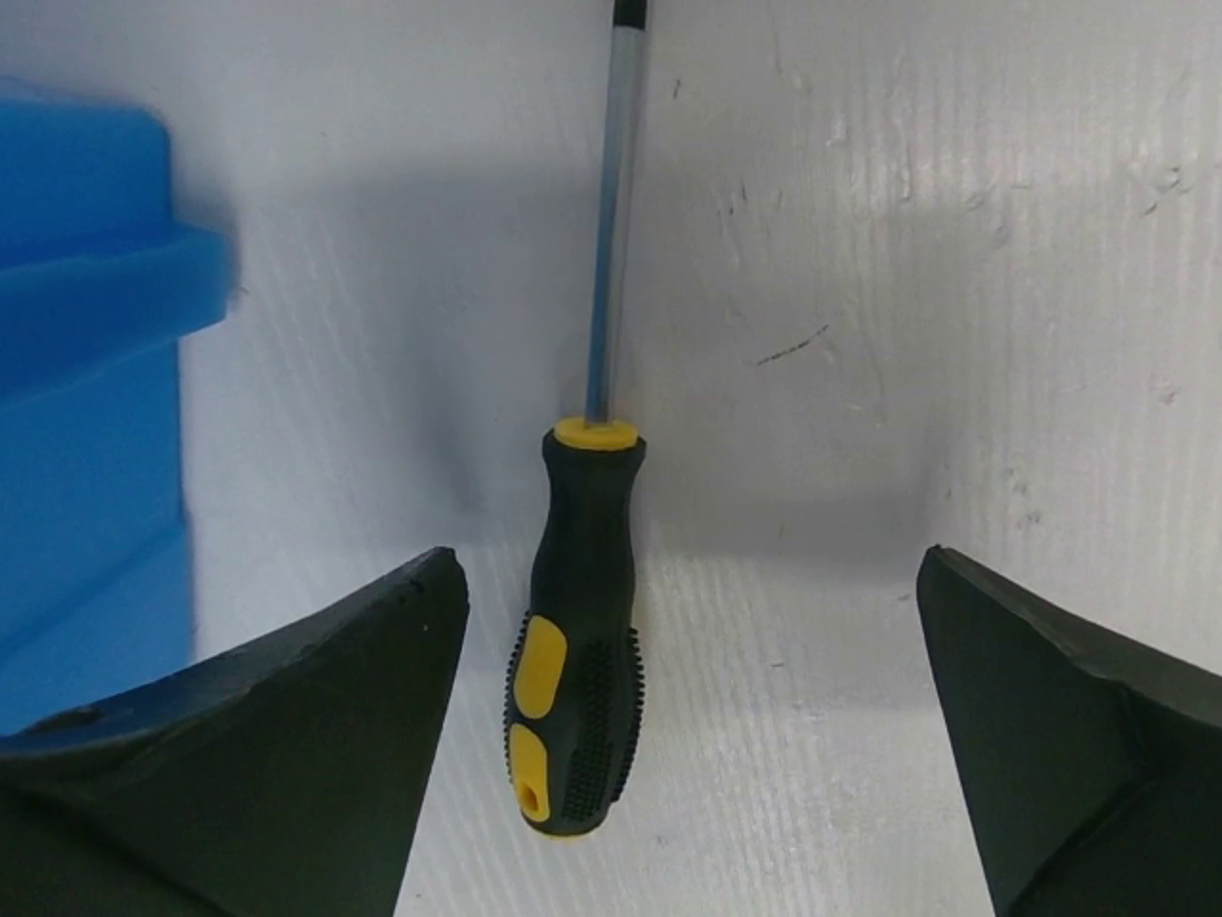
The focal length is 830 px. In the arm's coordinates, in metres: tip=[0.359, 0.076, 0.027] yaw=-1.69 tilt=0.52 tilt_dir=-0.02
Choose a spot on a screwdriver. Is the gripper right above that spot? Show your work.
Screwdriver: at (573, 688)
Spot straight below the gripper: (698, 538)
Offset right in the picture ~ -0.022 m
Offset up in the picture ~ -0.020 m
Picture right, in the arm's axes = (cos(yaw), sin(yaw)) = (cos(-1.69), sin(-1.69)) = (-0.119, -0.993)
Picture up, in the arm's axes = (-sin(yaw), cos(yaw)) = (0.993, -0.119)
Move = offset right * picture right + offset up * picture up = -0.022 * (-0.119, -0.993) + (-0.020) * (0.993, -0.119) = (-0.017, 0.024) m
Goal = tip + move = (0.359, 0.076) + (-0.017, 0.024) = (0.342, 0.100) m
Length of the move = sqrt((-0.017)**2 + 0.024**2) = 0.029 m
Lined up (within 0.02 m)? 0.029 >= 0.02, so no
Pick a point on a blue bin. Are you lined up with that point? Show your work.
Blue bin: at (56, 285)
Spot straight below the gripper: (698, 538)
Offset right in the picture ~ -0.080 m
Offset up in the picture ~ 0.054 m
Picture right, in the arm's axes = (cos(yaw), sin(yaw)) = (cos(-1.69), sin(-1.69)) = (-0.119, -0.993)
Picture up, in the arm's axes = (-sin(yaw), cos(yaw)) = (0.993, -0.119)
Move = offset right * picture right + offset up * picture up = -0.080 * (-0.119, -0.993) + 0.054 * (0.993, -0.119) = (0.063, 0.073) m
Goal = tip + move = (0.359, 0.076) + (0.063, 0.073) = (0.422, 0.149) m
Length of the move = sqrt(0.063**2 + 0.073**2) = 0.096 m
Lined up (within 0.02 m)? 0.096 >= 0.02, so no
